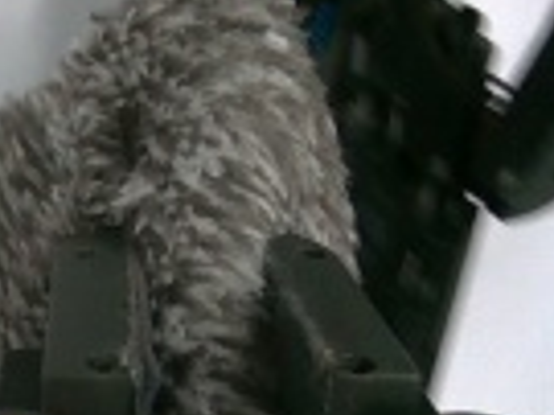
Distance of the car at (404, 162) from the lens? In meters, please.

It's 0.160 meters away.

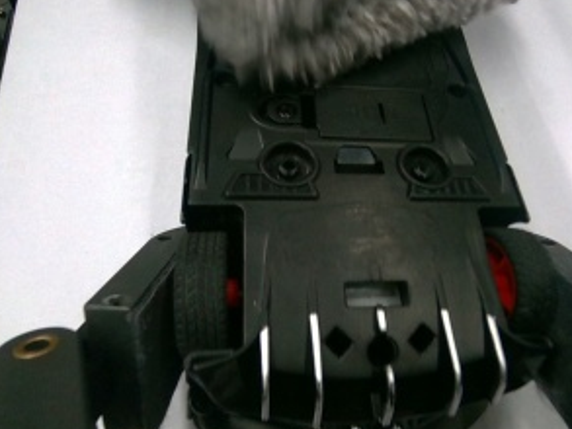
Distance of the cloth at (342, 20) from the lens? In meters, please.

It's 0.088 meters away.

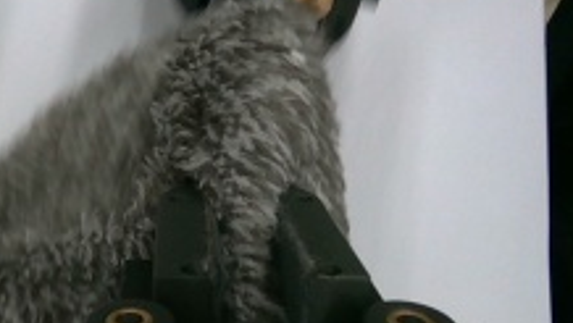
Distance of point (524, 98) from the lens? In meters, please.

It's 0.213 meters away.

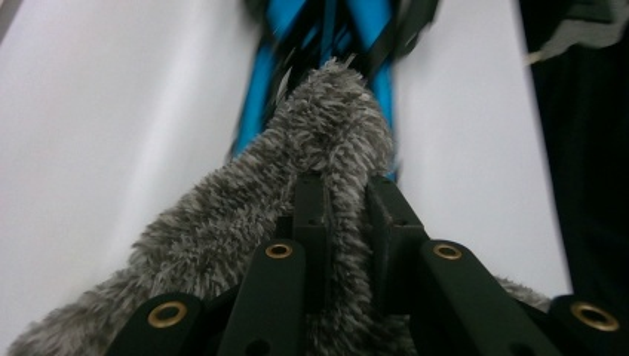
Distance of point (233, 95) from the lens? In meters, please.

It's 0.162 meters away.

